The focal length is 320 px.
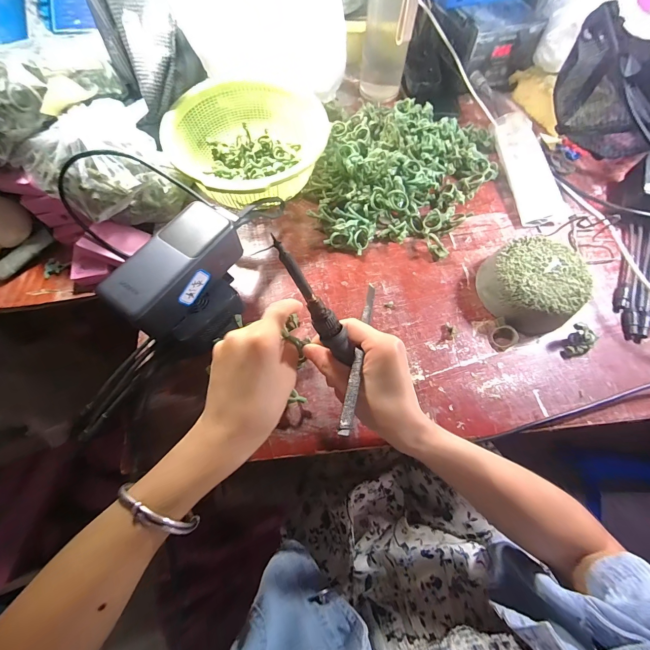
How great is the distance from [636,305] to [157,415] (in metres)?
0.55

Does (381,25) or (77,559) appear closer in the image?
(77,559)

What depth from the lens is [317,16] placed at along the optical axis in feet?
1.45

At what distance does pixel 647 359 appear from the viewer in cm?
36.0

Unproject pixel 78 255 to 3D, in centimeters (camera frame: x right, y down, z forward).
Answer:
(-31.5, -8.9, 41.0)

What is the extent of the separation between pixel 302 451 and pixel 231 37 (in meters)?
0.56

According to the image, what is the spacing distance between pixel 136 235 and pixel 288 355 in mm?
297

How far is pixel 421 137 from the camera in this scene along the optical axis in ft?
1.47

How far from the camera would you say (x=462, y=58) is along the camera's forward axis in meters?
0.50

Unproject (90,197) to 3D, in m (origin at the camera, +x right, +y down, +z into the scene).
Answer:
(-0.266, -0.145, 0.365)

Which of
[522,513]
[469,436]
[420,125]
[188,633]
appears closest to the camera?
[522,513]

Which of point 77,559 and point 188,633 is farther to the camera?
point 188,633

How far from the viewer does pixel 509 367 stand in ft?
1.17

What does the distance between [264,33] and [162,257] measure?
39.4 cm

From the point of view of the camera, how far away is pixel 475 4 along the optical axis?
0.48 m

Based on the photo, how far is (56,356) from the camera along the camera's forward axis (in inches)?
25.44

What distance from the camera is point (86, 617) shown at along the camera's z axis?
0.631 ft

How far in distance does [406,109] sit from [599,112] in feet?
0.94

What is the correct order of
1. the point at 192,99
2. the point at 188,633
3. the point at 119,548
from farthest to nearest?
the point at 188,633
the point at 192,99
the point at 119,548

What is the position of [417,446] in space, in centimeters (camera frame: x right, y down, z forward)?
(7.1, 9.3, 24.6)

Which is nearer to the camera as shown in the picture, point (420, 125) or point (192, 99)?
point (192, 99)

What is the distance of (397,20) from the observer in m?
0.43

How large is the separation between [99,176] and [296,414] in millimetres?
338
